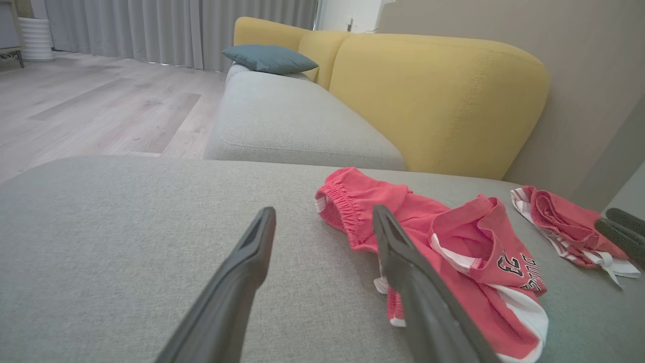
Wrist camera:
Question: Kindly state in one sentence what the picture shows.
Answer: The picture shows a gripper positioned above a gray upholstered surface on which red and white clothing lies, with a yellow backrest behind it.

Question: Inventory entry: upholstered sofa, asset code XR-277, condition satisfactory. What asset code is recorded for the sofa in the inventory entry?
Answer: The recorded asset code is XR-277.

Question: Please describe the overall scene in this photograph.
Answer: The photograph shows an indoor space with a sofa that has a light gray seat and a yellow backrest, with red and white clothing lying on the gray upholstery in the foreground. Two dark gripper fingers extend into the view from the bottom edge. Pale wood-look flooring and gray curtains are visible in the background.

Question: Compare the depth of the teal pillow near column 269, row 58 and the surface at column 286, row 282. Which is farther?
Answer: the teal pillow near column 269, row 58

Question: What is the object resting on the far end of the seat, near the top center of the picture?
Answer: It is a cushion.

